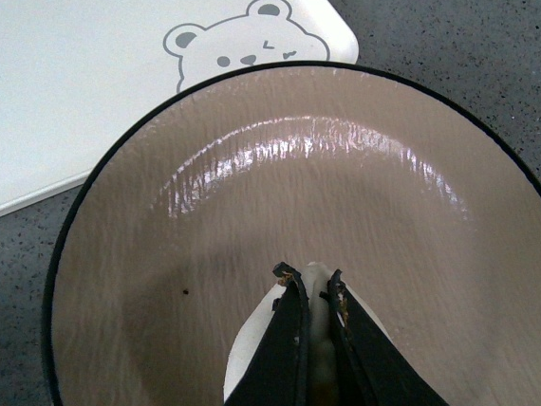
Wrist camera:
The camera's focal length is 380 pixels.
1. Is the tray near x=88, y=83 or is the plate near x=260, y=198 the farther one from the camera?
The tray
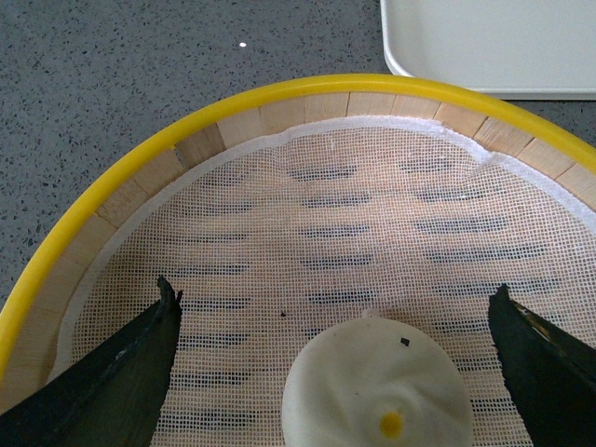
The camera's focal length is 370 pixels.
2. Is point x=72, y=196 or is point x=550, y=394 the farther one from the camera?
Point x=72, y=196
